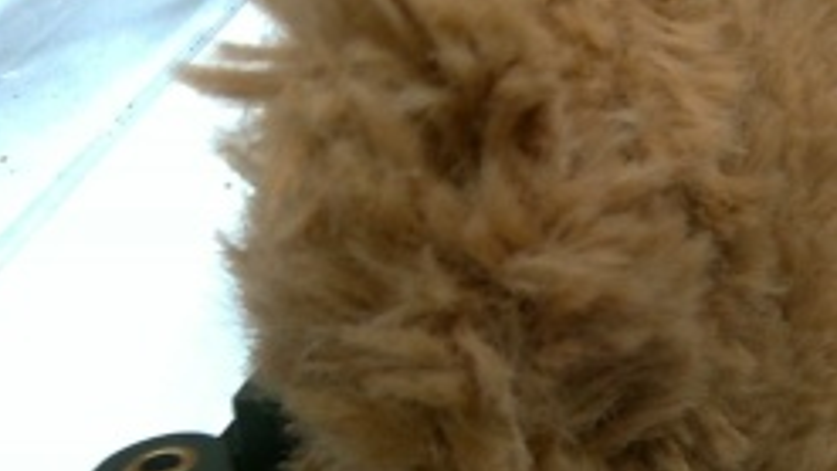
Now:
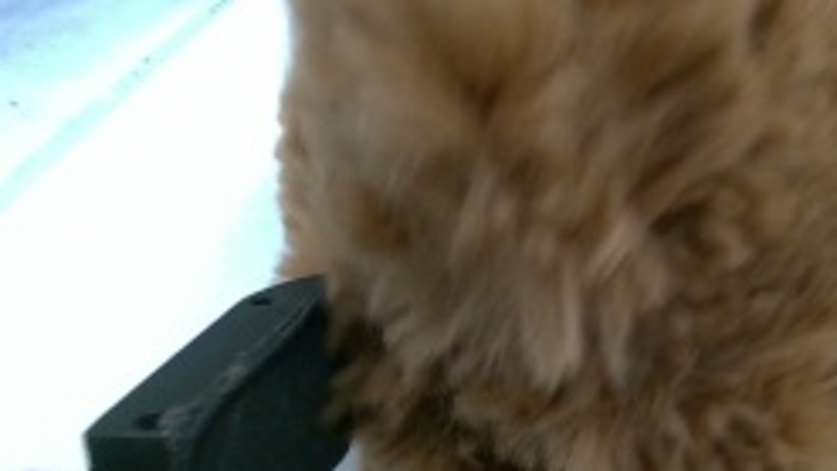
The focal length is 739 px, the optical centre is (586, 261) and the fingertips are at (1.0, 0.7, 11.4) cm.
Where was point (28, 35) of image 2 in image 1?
[18, 84]
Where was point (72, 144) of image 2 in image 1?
[63, 196]
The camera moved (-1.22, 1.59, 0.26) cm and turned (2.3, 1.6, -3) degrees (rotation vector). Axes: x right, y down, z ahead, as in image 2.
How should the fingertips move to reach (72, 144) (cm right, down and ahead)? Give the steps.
In image 1: (63, 196)
Lens distortion: small
With the camera's turn undone = (63, 196) rotated by (-2.3, -1.6, 3) degrees = (37, 197)
Shift in y = 197 - 144 = 53 px
Pixels from centre = 197 - 261 = -64 px
Depth = (focal length × move down - pixels from centre × move ahead) / shift = (739 × 1.59 - (-64) × 0.26) / 53 = (1175.01 - (-16.64)) / 53 = 1191.65 / 53 = 22.5 cm
Right of the camera ≈ -15.8 cm
Down from the camera ≈ -3.6 cm
From the fingertips = (right, down, depth) - fingertips = (-15.8, -3.6, 22.5) - (1.0, 0.7, 11.4) = (-16.8, -4.3, 11.1) cm
Would the fingertips close on that exact spot? no
